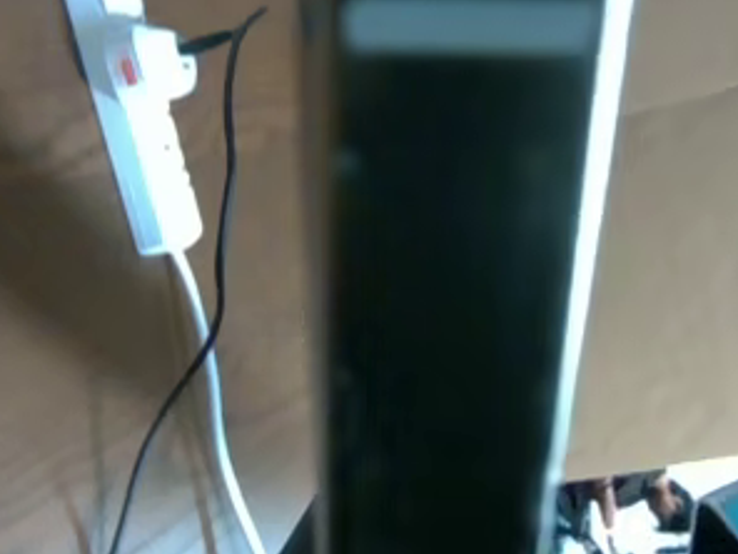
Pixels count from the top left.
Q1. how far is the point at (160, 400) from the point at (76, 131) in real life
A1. About 18.8cm

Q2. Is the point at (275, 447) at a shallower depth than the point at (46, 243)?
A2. No

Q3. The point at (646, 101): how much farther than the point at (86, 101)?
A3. About 31.5cm

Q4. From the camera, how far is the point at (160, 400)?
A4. About 56.5cm

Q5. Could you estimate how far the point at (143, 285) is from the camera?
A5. About 56.9cm

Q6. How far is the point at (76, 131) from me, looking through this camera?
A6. About 53.0cm

